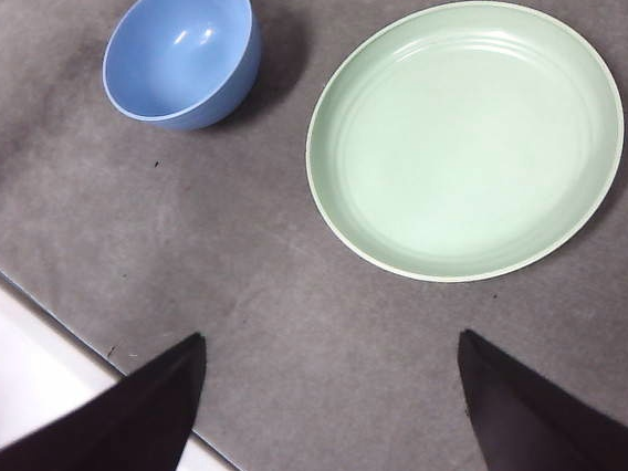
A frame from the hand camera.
For a two-finger grasp, how wide is the plate at (464, 140) in inches?
7.9 in
What's the distance to the plate at (464, 140) from the camera position in inches?
13.7 in
